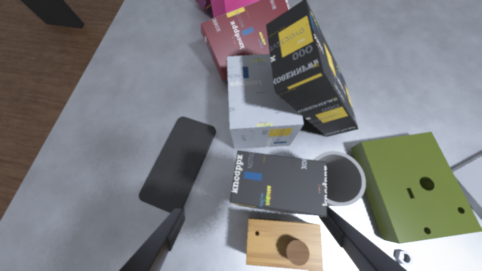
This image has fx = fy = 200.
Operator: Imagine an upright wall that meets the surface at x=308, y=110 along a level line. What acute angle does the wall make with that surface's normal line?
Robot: approx. 90°
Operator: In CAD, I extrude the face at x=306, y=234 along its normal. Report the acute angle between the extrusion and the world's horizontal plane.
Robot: approx. 90°
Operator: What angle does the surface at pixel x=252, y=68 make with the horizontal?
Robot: approx. 0°
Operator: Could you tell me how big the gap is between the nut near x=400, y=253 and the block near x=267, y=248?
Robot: approx. 11.4 cm
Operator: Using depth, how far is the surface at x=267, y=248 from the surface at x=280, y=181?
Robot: approx. 12.9 cm
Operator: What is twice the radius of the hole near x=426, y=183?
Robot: approx. 1.9 cm
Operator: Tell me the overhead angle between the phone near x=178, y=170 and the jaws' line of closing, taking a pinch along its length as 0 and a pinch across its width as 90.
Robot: approx. 69°
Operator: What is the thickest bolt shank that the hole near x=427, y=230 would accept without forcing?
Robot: approx. 0.8 cm
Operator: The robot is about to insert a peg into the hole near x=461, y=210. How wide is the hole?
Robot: approx. 0.9 cm
